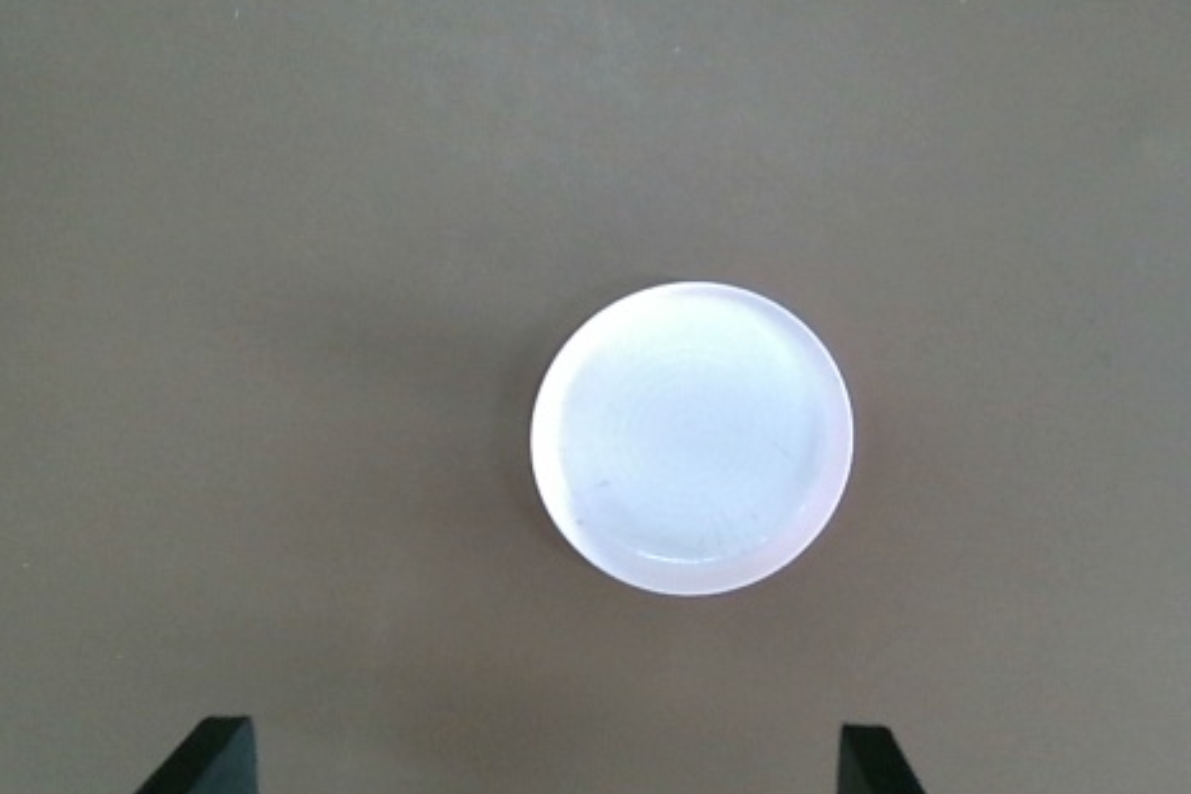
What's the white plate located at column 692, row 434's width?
18.6 cm
